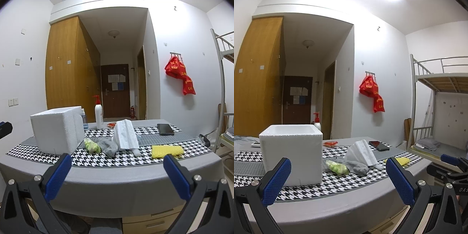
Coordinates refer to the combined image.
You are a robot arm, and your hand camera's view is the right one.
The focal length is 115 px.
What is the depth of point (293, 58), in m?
3.176
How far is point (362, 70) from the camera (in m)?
1.681
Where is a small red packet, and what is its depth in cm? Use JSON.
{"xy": [330, 143], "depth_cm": 67.4}
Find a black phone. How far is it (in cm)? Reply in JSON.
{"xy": [379, 145], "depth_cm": 68.9}
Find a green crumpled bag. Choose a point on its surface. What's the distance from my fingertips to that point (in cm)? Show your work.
Where the fingertips would meet: pixel (338, 154), depth ≈ 13.1 cm
Green crumpled bag: pixel (337, 167), depth ≈ 38.6 cm
Ahead = object depth - fingertip depth = 38.6 - 13.1 = 25.5 cm
Right of the fingertips ≈ -0.4 cm
Down from the fingertips ≈ 11.5 cm
Total distance = sqrt(ahead^2 + right^2 + down^2) = sqrt(25.5^2 + (-0.4)^2 + 11.5^2) = 28.0 cm
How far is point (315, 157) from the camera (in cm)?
31.2
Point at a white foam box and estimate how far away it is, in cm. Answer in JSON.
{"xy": [291, 155], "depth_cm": 28.3}
